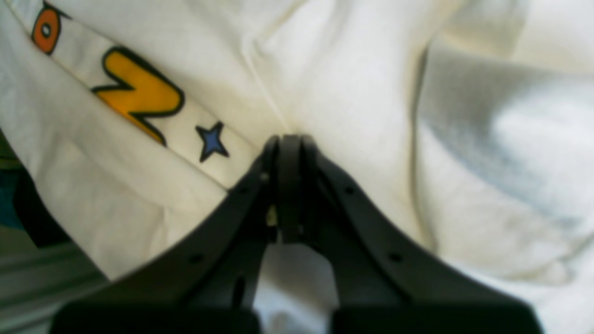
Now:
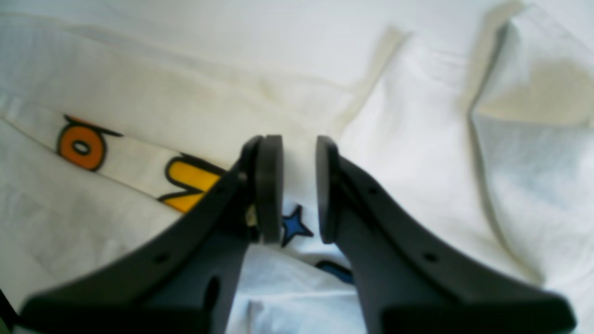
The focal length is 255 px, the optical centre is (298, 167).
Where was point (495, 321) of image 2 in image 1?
on the gripper
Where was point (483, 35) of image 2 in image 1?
out of view
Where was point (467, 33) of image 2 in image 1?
out of view
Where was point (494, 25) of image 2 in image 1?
out of view
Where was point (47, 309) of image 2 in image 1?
on the gripper
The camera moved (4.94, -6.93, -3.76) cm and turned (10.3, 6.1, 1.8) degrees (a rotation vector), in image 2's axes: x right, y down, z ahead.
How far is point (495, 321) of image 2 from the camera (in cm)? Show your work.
In image 1: it moves with the camera, so can't triangulate
Depth by eye ≈ 4.0 cm
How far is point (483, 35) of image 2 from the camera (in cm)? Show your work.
In image 1: out of view, so can't triangulate
Depth by eye ≈ 15.5 cm
